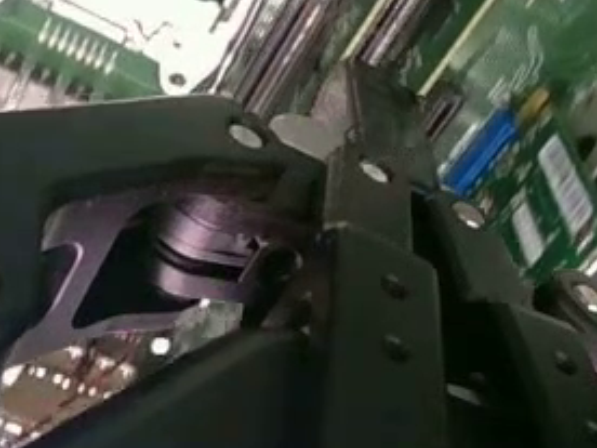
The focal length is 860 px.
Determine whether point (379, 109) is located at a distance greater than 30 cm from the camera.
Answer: nope
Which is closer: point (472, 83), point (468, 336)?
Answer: The closer one is point (468, 336).
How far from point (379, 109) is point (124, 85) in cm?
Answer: ~10.8 cm
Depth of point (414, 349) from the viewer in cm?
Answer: 8.6 cm.
